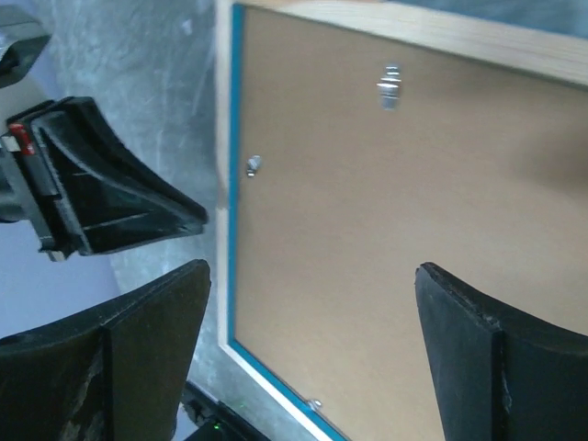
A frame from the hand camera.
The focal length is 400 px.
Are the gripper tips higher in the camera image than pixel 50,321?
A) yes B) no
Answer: A)
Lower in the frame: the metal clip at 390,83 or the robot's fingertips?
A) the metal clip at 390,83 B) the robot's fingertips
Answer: B)
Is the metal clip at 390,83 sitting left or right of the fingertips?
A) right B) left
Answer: A)
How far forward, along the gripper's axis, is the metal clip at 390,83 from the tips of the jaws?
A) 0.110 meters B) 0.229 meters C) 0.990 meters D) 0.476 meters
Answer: A)
